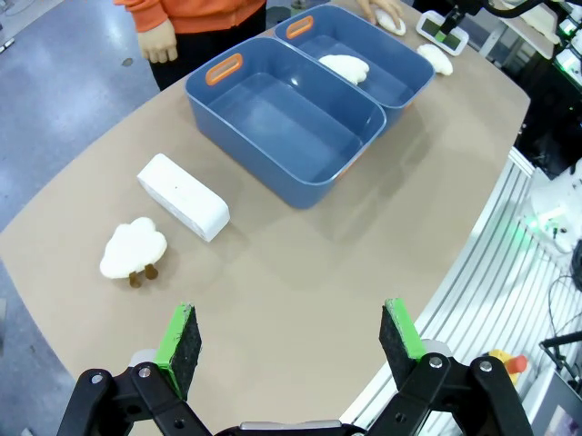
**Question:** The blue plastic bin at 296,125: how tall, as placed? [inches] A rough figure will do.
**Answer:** It's 4 inches tall.

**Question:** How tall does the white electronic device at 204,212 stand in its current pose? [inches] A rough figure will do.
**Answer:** Its top is 3 inches up.

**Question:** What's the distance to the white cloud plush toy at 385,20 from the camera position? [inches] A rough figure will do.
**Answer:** 28 inches or so.

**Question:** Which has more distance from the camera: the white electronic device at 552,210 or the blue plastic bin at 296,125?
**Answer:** The white electronic device, I'd say.

